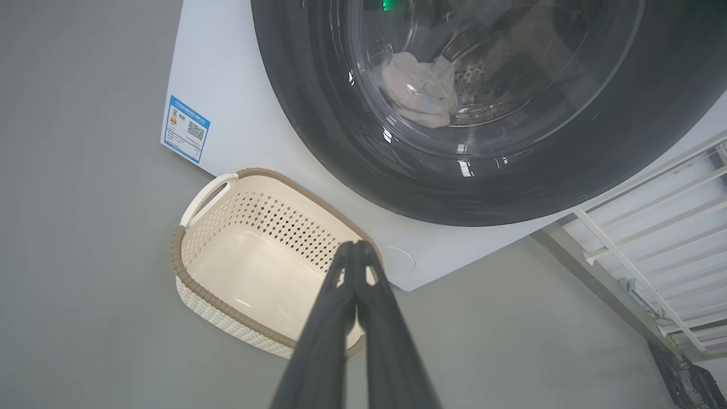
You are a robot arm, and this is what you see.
For my depth test, please say which of the point at (397, 272) and the point at (188, 30) is the farther object. Format: JSON
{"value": "point at (397, 272)"}
Depth of the point at (412, 244) from the viewer? Use centimeters. Format: JSON
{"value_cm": 50.1}
How far is the point at (422, 128) from me, looking through this camera? Use centimeters. Format: JSON
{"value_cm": 38.6}
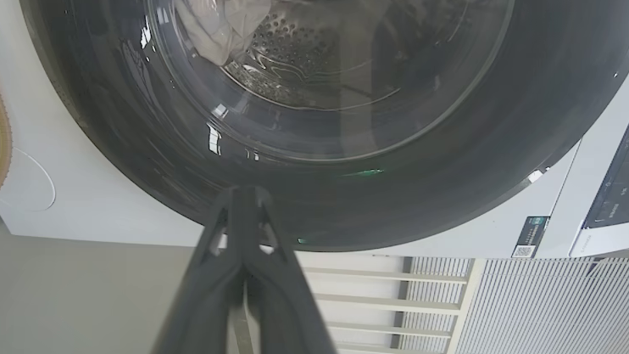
For my depth test, please say which of the point at (91, 65) and the point at (475, 168) is the farther object. Format: JSON
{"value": "point at (475, 168)"}
Depth of the point at (214, 174) from the viewer? Use centimeters. Format: JSON
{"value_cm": 37.5}
How far is the point at (269, 131) from me, looking through this camera? Use centimeters. Format: JSON
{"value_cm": 40.1}
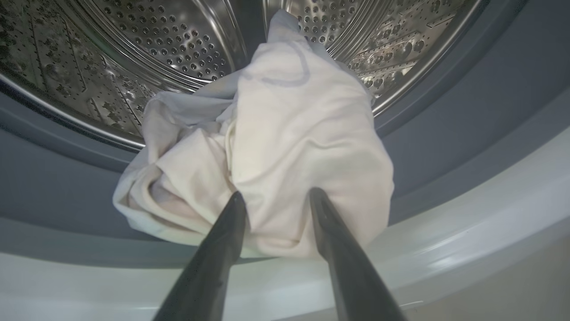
For my depth test, please say which of the point at (525, 229) and the point at (431, 277) is the farther object. Format: JSON
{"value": "point at (431, 277)"}
Depth of the point at (481, 234) from the viewer? Use centimeters. Format: JSON
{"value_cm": 13.4}
How far is the point at (439, 274) from me, looking through this camera? Use centimeters. Format: JSON
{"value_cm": 14.9}
